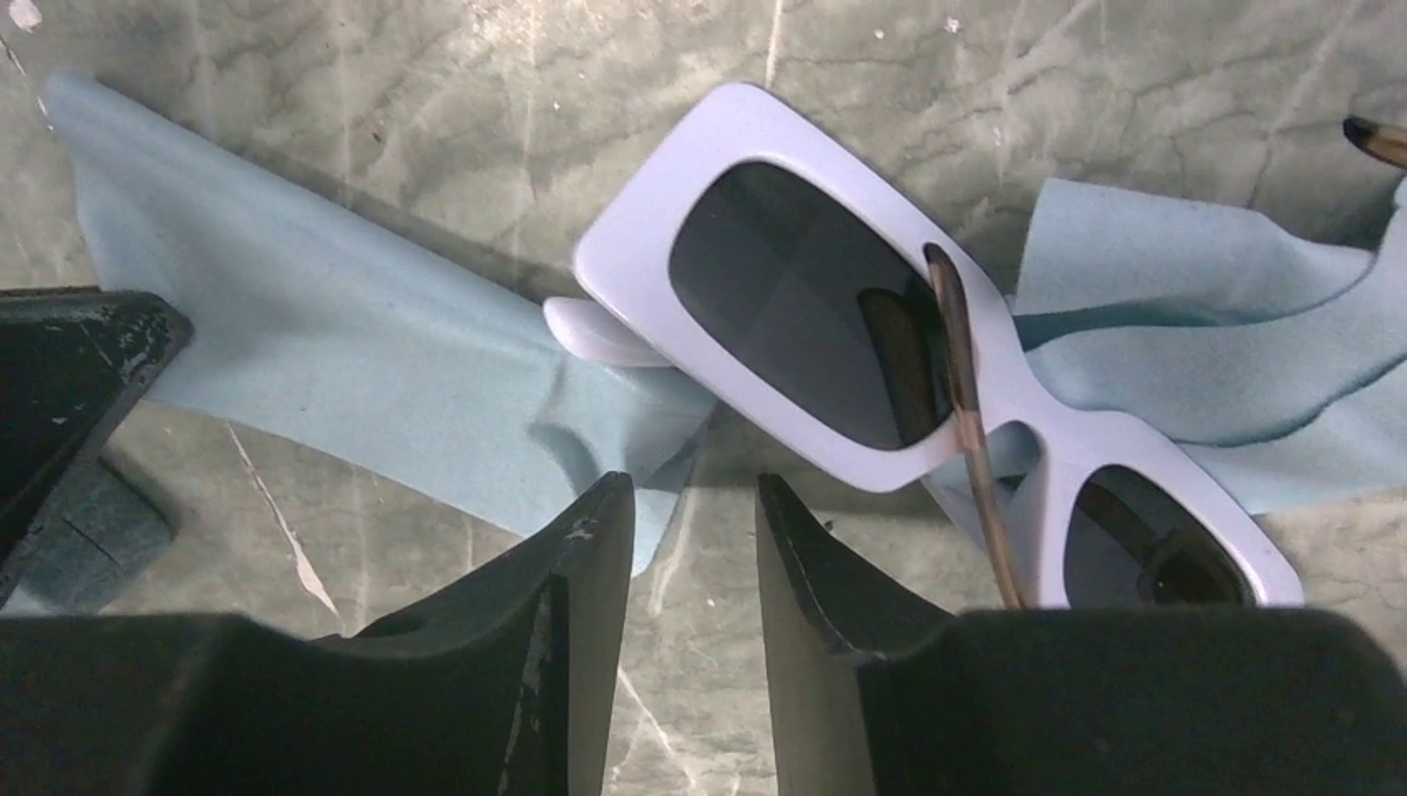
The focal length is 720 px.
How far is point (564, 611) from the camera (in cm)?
8.5
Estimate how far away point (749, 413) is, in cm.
10.0
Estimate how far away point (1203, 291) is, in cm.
9.6
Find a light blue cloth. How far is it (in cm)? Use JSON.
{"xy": [364, 352], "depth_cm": 15.2}
